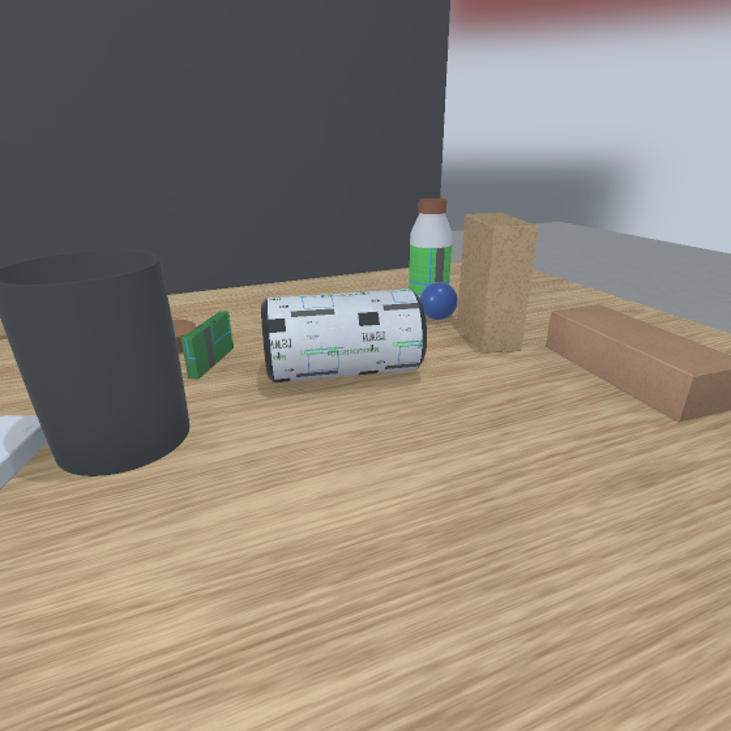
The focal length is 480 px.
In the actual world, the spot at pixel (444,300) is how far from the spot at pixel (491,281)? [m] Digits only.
0.088
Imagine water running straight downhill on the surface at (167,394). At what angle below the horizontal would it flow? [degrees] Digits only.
89
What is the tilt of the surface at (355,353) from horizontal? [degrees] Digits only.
86
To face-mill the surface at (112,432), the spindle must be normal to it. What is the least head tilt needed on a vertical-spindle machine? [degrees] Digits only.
88
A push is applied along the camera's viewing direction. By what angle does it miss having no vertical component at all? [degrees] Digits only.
25
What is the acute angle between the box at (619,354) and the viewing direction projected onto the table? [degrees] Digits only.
18
